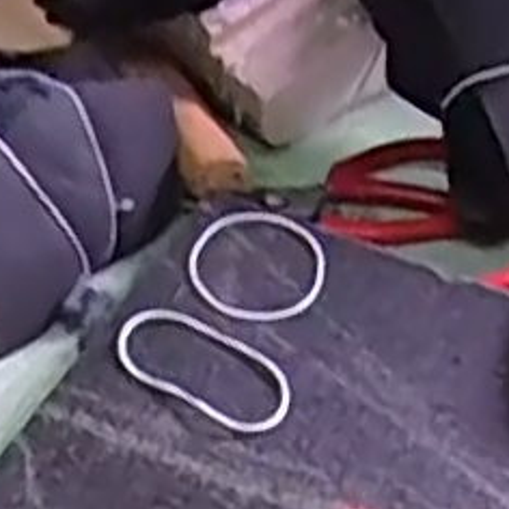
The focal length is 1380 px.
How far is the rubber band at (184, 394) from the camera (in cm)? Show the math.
Edges: (120, 325), (288, 413)
Actual size ≈ 6.6 cm
Size in the image = sqrt((288 - 120)^2 + (413 - 325)^2) = 190 px
Distance from the camera = focal length * actual size / size in the image = 1380 * 6.6 / 190 = 47.9 cm
